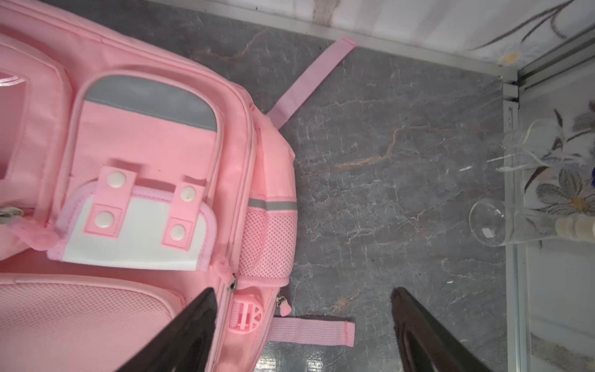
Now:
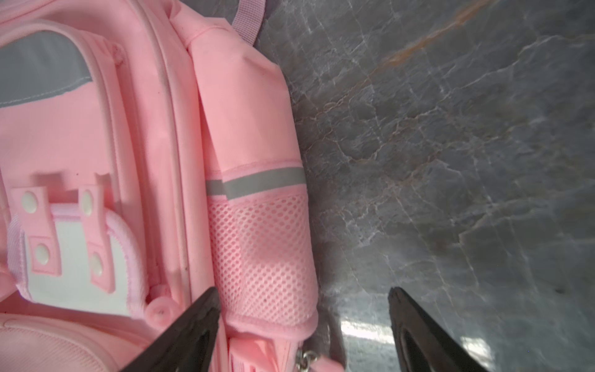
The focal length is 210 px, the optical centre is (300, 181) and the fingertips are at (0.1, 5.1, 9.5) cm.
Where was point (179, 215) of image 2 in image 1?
[237, 213]
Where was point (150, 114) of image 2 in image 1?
[233, 156]
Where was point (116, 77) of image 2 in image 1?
[224, 133]
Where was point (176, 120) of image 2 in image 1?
[249, 165]
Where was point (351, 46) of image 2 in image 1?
[324, 153]
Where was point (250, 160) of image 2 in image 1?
[283, 194]
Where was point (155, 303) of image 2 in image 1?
[220, 258]
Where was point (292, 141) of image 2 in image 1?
[294, 187]
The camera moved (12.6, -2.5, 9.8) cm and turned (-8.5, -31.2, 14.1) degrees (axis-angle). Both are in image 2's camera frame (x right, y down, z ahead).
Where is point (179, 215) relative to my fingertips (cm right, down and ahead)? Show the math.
In image 1: (237, 213)
Lens distortion: small
Corrected for the turn = (237, 213) rotated by (8.5, 31.2, -14.1) degrees = (359, 181)
Disparity in x = 359 − 179 = 180 px
Pixels from centre = 359 − 300 = 59 px
Depth = (focal length × move right − pixels from centre × move ahead) ÷ disparity = (210 × 12.6 − 59 × 9.8) ÷ 180 = (2646 − 578.2) ÷ 180 = 2067.8 ÷ 180 = 11.5 cm
Right of the camera ≈ -6.7 cm
Down from the camera ≈ 1.7 cm
Offset = (right, down, depth) − fingertips = (-6.7, 1.7, 11.5) − (0.1, 5.1, 9.5) = (-6.8, -3.4, 2.0) cm
Between the fingers? no
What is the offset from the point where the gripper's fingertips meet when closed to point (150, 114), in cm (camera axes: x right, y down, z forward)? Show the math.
In image 1: (233, 156)
Lens distortion: small
Corrected for the turn = (233, 156) rotated by (8.5, 31.2, -14.1) degrees = (341, 127)
Disparity in x = 341 − 150 = 191 px
Pixels from centre = 341 − 300 = 41 px
Depth = (focal length × move right − pixels from centre × move ahead) ÷ disparity = (210 × 12.6 − 41 × 9.8) ÷ 191 = (2646 − 401.8) ÷ 191 = 2244.2 ÷ 191 = 11.7 cm
Right of the camera ≈ -8.4 cm
Down from the camera ≈ -3.5 cm
Offset = (right, down, depth) − fingertips = (-8.4, -3.5, 11.7) − (0.1, 5.1, 9.5) = (-8.5, -8.6, 2.2) cm
Between the fingers? no
